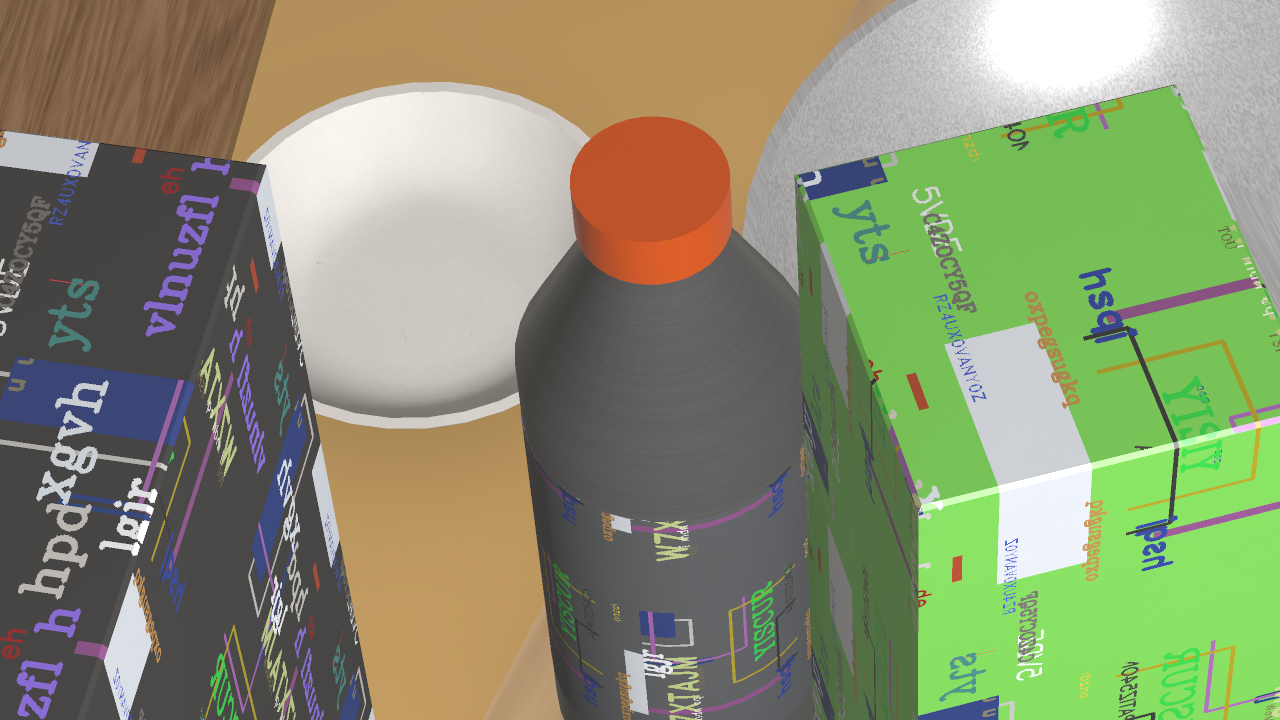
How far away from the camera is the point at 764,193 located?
965 millimetres

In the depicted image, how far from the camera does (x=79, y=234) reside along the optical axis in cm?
66.3

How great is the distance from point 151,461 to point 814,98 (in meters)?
0.37

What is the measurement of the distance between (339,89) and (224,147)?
32.87 inches

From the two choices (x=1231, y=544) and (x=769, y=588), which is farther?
(x=769, y=588)

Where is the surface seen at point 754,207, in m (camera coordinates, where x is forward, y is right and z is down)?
(0.961, 0.026, -0.034)

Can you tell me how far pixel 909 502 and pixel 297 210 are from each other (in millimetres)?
333

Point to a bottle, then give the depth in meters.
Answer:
(667, 445), 0.819 meters

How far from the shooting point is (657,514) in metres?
0.83

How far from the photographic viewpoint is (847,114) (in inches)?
38.94

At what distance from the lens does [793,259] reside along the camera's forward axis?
0.97 meters

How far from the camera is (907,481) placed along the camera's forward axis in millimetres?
708

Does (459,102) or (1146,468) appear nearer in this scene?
(1146,468)

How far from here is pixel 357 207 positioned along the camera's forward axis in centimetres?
101.8

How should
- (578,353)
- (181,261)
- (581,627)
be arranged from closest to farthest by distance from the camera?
(181,261), (578,353), (581,627)

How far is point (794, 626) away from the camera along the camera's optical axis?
889 millimetres

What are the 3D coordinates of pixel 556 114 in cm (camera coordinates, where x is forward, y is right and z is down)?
(101.2, -2.0, -5.8)

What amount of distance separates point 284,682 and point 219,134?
1.17m
